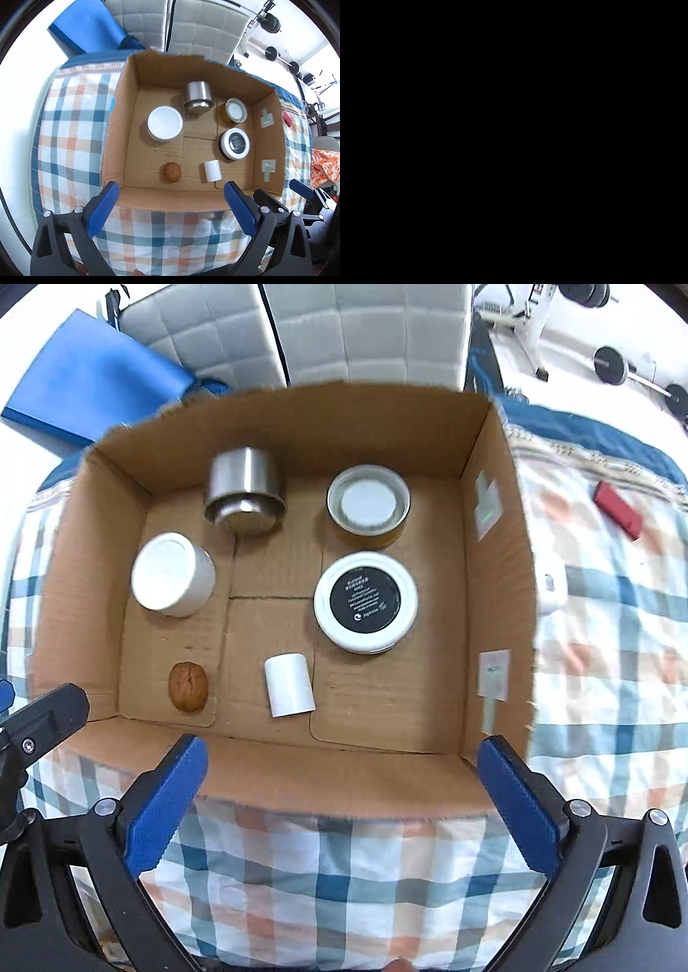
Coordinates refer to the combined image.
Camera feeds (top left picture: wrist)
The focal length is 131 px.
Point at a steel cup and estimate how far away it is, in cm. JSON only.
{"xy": [198, 97], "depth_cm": 24.0}
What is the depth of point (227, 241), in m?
0.261
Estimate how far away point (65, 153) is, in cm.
25.2
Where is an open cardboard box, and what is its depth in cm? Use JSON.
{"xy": [119, 119], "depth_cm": 20.2}
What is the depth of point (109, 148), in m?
0.173
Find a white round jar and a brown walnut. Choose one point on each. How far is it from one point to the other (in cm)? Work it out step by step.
White round jar: at (164, 123), depth ≈ 24.6 cm
Brown walnut: at (173, 171), depth ≈ 24.5 cm
Gap in the image plane ≈ 9.4 cm
Depth gap = 24.6 − 24.5 = 0.1 cm
Distance = √(gap in the image plane² + depth gap²) = √(9.4² + 0.1²) = 9.4 cm
